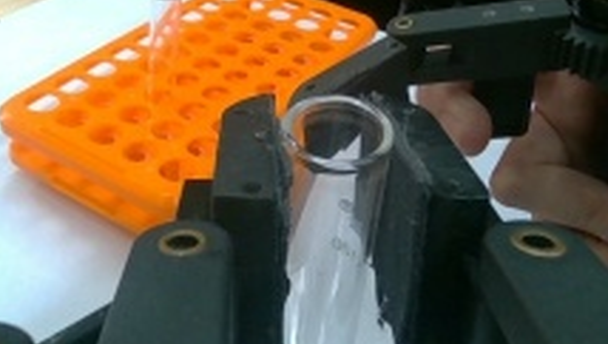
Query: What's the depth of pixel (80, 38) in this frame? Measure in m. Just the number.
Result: 0.465
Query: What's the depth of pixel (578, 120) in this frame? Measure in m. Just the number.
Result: 0.208
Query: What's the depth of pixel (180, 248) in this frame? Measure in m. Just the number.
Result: 0.073
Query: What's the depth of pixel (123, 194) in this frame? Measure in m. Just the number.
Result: 0.287
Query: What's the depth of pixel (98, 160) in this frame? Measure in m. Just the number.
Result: 0.291
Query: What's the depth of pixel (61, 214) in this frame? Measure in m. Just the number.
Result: 0.325
